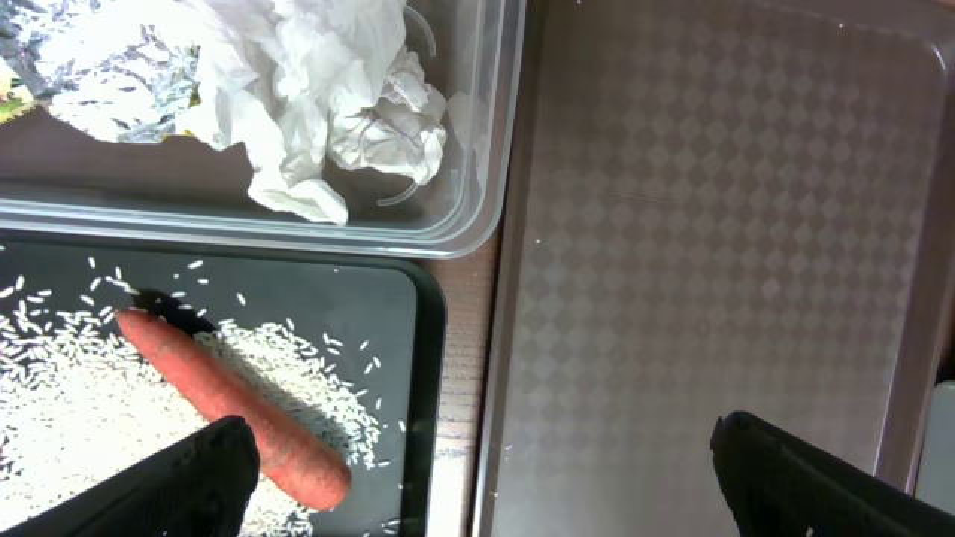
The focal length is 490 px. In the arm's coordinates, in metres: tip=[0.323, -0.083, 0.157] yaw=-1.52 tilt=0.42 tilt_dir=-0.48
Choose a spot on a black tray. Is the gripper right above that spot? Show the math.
Black tray: pixel (363, 299)
Where the gripper would land: (409, 303)
Error right in the picture ~ -0.024 m
Error up in the picture ~ 0.003 m
Picture right, in the arm's axes = (cos(yaw), sin(yaw)) = (cos(-1.52), sin(-1.52)) = (0.051, -0.999)
Picture up, in the arm's axes = (-sin(yaw), cos(yaw)) = (0.999, 0.051)
Move = error right * picture right + error up * picture up = -0.024 * (0.051, -0.999) + 0.003 * (0.999, 0.051) = (0.002, 0.024) m
Goal = tip + move = (0.323, -0.083) + (0.002, 0.024) = (0.325, -0.059) m
Length of the move = sqrt(0.002**2 + 0.024**2) = 0.024 m
Lined up (within 0.02 m)? 0.024 >= 0.02, so no
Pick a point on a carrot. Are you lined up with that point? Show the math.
Carrot: pixel (303, 464)
Where the gripper would land: (409, 303)
Error right in the picture ~ -0.052 m
Error up in the picture ~ -0.070 m
Picture right, in the arm's axes = (cos(yaw), sin(yaw)) = (cos(-1.52), sin(-1.52)) = (0.051, -0.999)
Picture up, in the arm's axes = (-sin(yaw), cos(yaw)) = (0.999, 0.051)
Move = error right * picture right + error up * picture up = -0.052 * (0.051, -0.999) + (-0.070) * (0.999, 0.051) = (-0.073, 0.048) m
Goal = tip + move = (0.323, -0.083) + (-0.073, 0.048) = (0.250, -0.035) m
Length of the move = sqrt((-0.073)**2 + 0.048**2) = 0.087 m
Lined up (within 0.02 m)? 0.087 >= 0.02, so no
